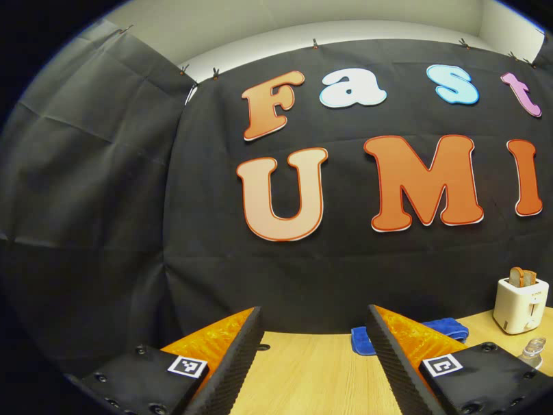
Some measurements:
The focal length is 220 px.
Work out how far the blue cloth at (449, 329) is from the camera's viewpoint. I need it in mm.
Approximately 368 millimeters.
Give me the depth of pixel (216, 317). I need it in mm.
Approximately 694 millimeters.
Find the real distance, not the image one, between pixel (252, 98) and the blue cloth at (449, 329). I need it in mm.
Approximately 1103 millimeters.
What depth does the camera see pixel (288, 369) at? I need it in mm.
Approximately 414 millimeters.
